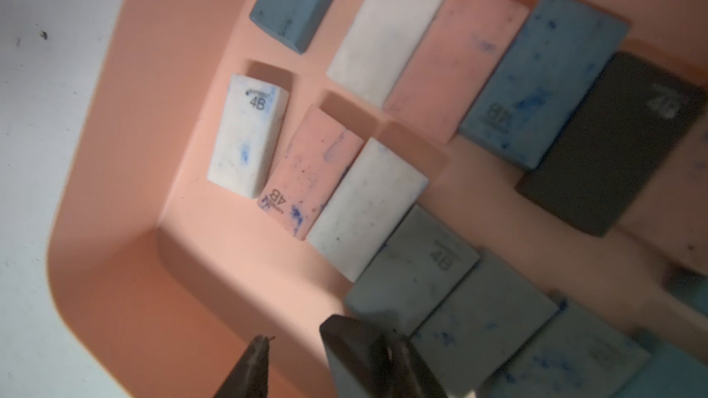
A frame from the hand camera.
Looking through the camera, the storage box is about 4.9 inches away.
Taking its longest dimension, one of the grey erasers measures about 1.6 inches.
Relative to the camera, the grey erasers sit at a depth of 3.8 inches.
